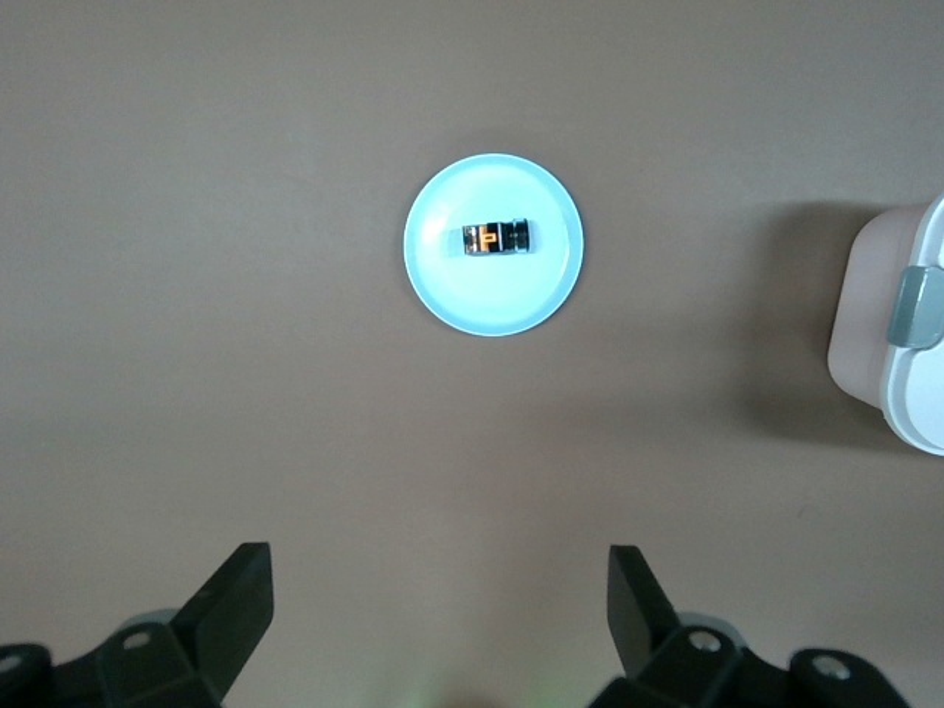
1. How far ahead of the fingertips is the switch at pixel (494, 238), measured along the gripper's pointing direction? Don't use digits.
Forty-two centimetres.
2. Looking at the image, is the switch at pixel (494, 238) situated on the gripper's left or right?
Right.
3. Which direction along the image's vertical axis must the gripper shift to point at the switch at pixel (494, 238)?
Up.
